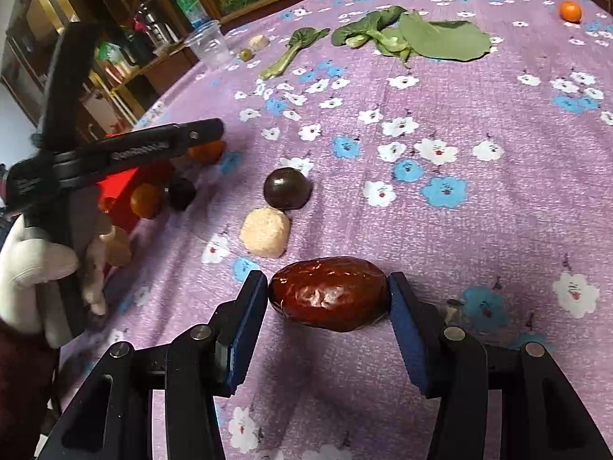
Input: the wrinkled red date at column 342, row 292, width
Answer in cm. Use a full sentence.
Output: To fit around the wrinkled red date at column 342, row 292, the fingers should spread 3.0 cm.
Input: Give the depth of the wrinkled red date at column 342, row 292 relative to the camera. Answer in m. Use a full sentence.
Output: Looking through the camera, the wrinkled red date at column 342, row 292 is about 0.103 m away.
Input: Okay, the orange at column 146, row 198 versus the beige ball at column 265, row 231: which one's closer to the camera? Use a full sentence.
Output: For the orange at column 146, row 198 versus the beige ball at column 265, row 231, closer to the camera is the beige ball.
